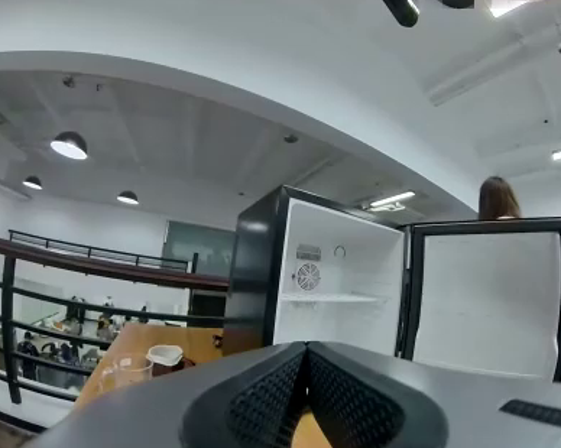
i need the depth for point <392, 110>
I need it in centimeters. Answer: Approx. 196 centimeters
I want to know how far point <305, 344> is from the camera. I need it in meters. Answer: Approx. 0.10 meters
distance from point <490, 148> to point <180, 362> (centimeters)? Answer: Approx. 466 centimeters
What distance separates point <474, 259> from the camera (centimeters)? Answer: Approx. 40 centimeters
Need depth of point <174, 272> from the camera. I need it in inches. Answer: Approx. 41 inches
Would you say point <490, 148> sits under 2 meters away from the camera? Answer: No
